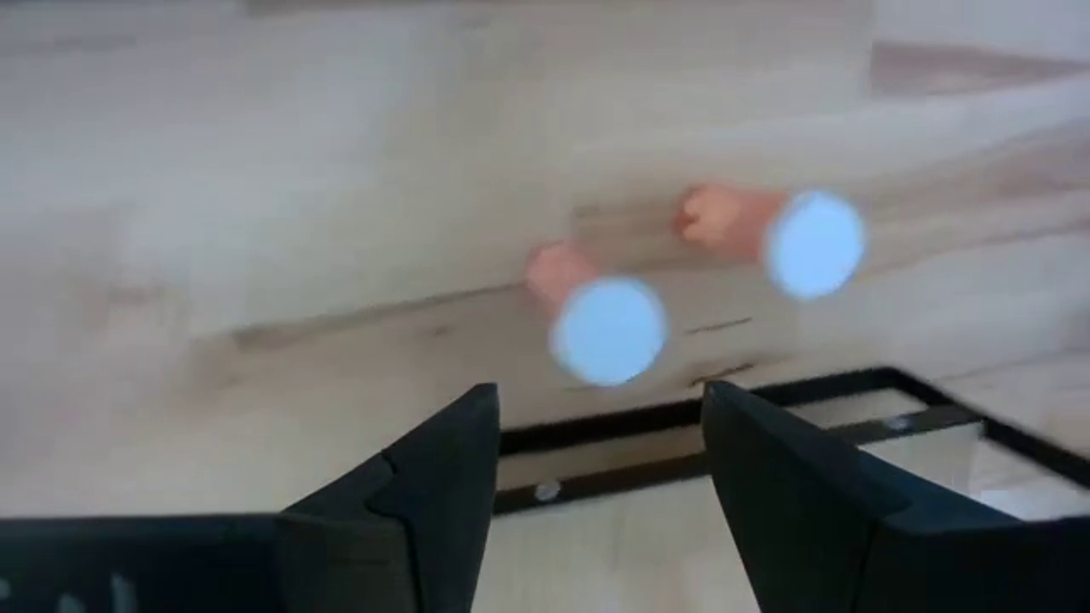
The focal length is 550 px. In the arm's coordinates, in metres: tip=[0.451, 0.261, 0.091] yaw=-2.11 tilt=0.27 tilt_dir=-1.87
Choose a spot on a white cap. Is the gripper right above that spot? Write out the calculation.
White cap: at (610, 329)
Going straight down, the gripper lands at: (568, 367)
Offset right in the picture ~ 0.010 m
Offset up in the picture ~ 0.009 m
Picture right, in the arm's axes = (cos(yaw), sin(yaw)) = (cos(-2.11), sin(-2.11)) = (-0.513, -0.858)
Picture up, in the arm's axes = (-sin(yaw), cos(yaw)) = (0.858, -0.513)
Move = offset right * picture right + offset up * picture up = 0.010 * (-0.513, -0.858) + 0.009 * (0.858, -0.513) = (0.003, -0.013) m
Target = tip + move = (0.451, 0.261) + (0.003, -0.013) = (0.454, 0.248) m
Distance to move = sqrt(0.003**2 + (-0.013)**2) = 0.013 m
Lined up (within 0.02 m)? 0.013 < 0.02, so yes
